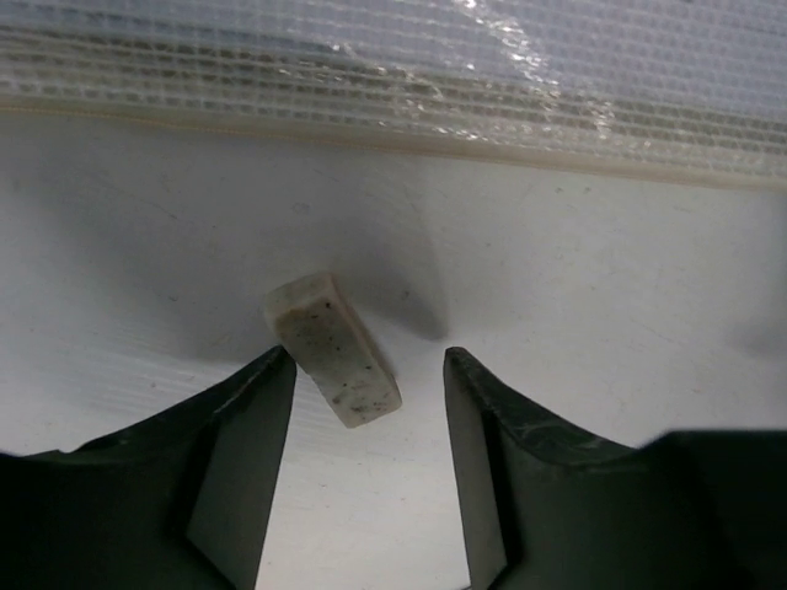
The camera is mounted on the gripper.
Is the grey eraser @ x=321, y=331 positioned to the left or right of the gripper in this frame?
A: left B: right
A
